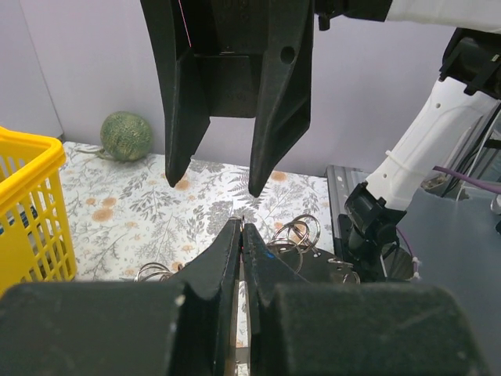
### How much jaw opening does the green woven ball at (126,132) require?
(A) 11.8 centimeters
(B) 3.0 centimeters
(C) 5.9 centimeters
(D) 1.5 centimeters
A

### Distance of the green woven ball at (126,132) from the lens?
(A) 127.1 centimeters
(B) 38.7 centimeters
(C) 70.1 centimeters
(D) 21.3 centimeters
C

